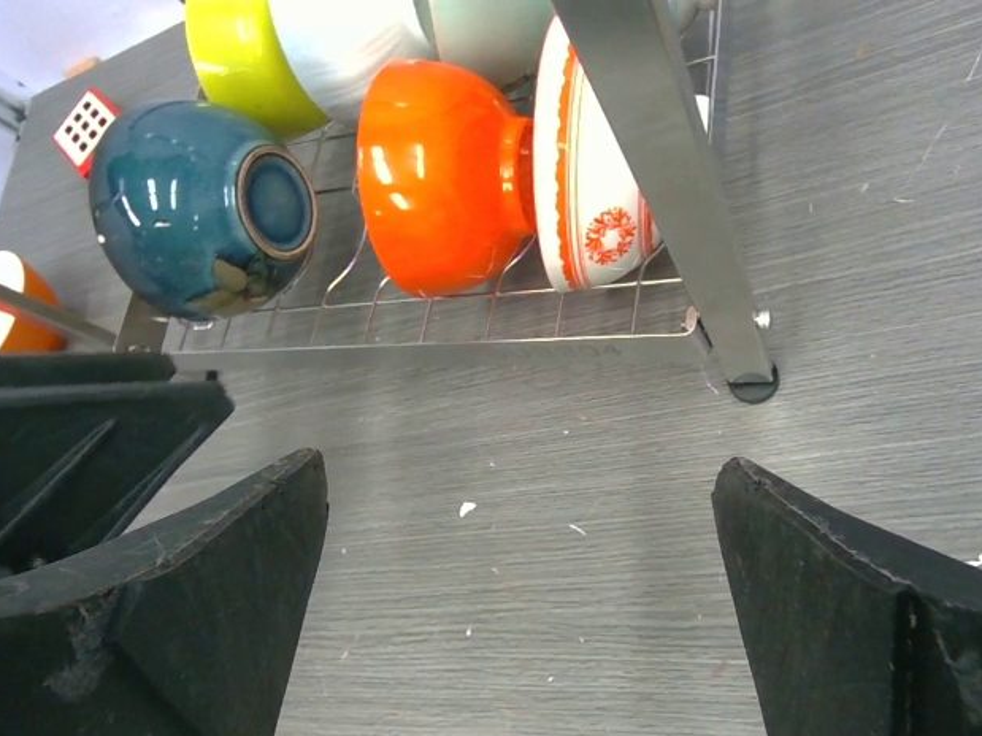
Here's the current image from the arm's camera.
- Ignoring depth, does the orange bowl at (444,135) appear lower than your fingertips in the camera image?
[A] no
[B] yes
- A
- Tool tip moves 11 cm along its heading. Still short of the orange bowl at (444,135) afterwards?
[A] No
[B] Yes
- B
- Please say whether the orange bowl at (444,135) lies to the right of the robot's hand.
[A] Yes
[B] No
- B
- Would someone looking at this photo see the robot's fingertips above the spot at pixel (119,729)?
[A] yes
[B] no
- A
